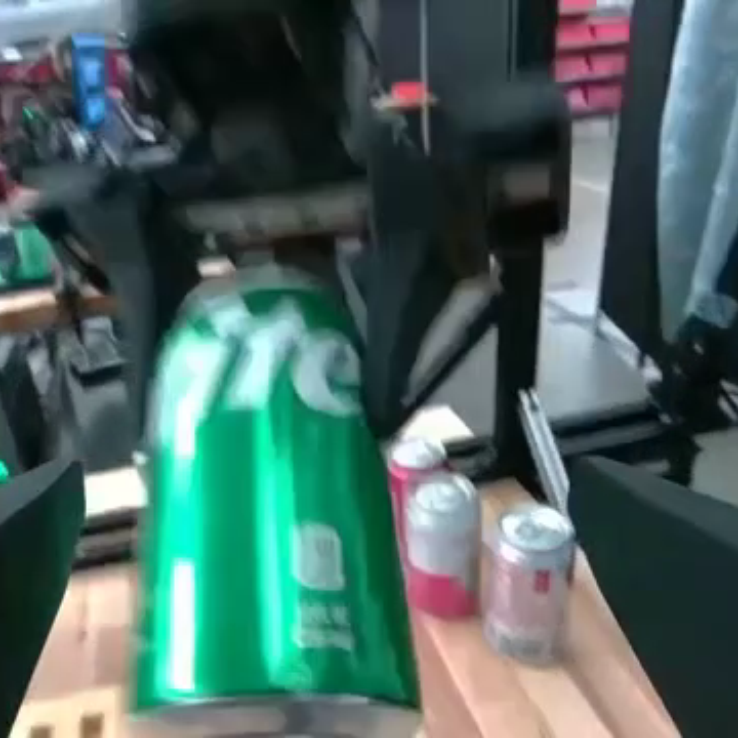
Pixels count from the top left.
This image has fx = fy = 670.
For the TCP to aim directly at the green canned beverage @ (275, 648), the required in-plane correction is 10 mm left and 37 mm down.
The green canned beverage @ (275, 648) sits 127 mm from the camera.
